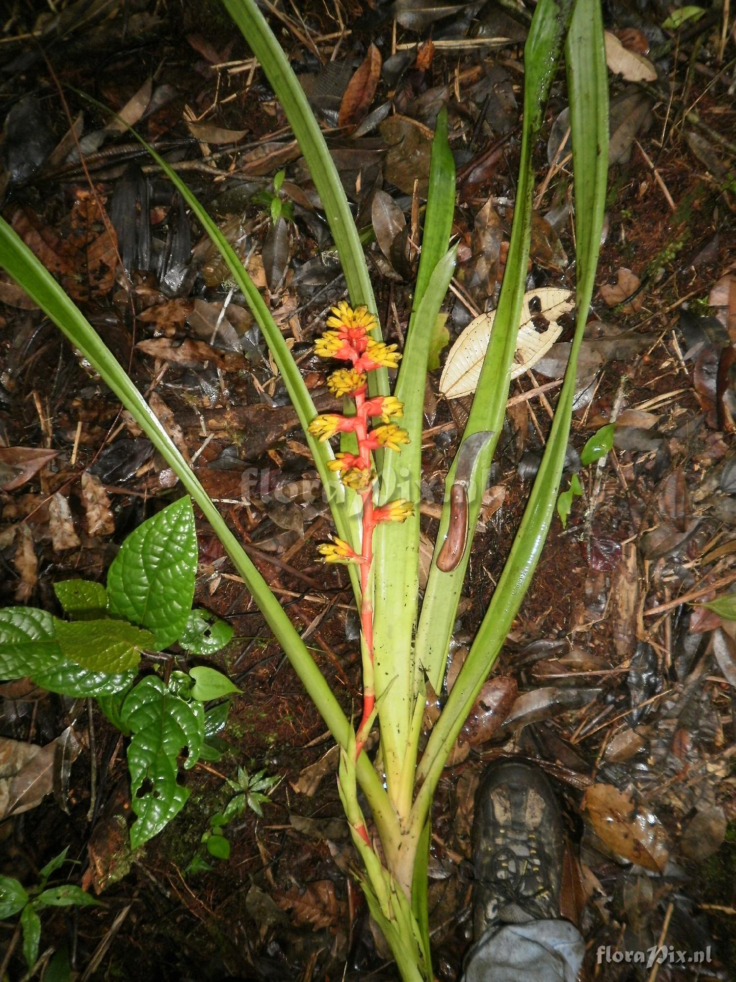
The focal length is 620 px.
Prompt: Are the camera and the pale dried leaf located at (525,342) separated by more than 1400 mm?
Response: No.

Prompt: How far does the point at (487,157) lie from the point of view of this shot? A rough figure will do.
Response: 712 mm.

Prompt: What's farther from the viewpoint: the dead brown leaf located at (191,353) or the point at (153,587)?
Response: The dead brown leaf located at (191,353).

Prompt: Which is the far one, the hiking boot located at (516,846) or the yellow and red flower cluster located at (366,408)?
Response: The hiking boot.

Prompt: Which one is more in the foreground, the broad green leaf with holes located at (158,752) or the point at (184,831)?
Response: The broad green leaf with holes located at (158,752).

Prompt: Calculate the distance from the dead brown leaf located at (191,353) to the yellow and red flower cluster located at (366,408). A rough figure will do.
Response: 305 mm.

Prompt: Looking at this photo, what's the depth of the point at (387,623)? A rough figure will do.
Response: 597 mm.

